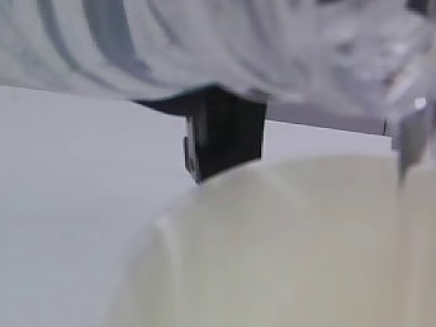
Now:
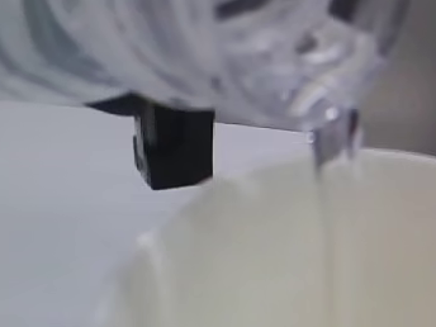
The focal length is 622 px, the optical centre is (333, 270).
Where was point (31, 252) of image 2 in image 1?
[66, 238]
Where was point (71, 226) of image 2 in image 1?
[105, 214]
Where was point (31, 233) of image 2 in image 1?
[66, 220]
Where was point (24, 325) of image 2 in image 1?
[59, 308]
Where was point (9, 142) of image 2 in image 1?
[46, 130]
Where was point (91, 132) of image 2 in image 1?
[125, 122]
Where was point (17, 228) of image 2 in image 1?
[52, 214]
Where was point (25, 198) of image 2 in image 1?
[61, 185]
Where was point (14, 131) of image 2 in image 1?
[51, 119]
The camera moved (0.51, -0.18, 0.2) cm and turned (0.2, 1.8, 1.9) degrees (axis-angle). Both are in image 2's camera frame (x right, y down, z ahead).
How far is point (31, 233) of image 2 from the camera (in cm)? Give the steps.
Match in image 1: (66, 220)
Lens distortion: small
Corrected for the turn = (66, 220) rotated by (-0.2, -1.8, -1.9) degrees = (41, 231)
Disparity in x = 41 − 31 = 10 px
Pixels from centre = 41 − 333 = -292 px
Depth = (focal length × move right − pixels from centre × move ahead) ÷ disparity = (622 × 0.51 − (-292) × 0.2) ÷ 10 = (317.22 − (-58.4)) ÷ 10 = 375.62 ÷ 10 = 37.6 cm
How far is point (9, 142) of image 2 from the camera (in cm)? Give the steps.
Match in image 1: (46, 130)
Lens distortion: small
Corrected for the turn = (46, 130) rotated by (-0.2, -1.8, -1.9) degrees = (18, 140)
Disparity in x = 18 − 9 = 9 px, too small to triangulate
Estimated depth ≈ 48.2 cm
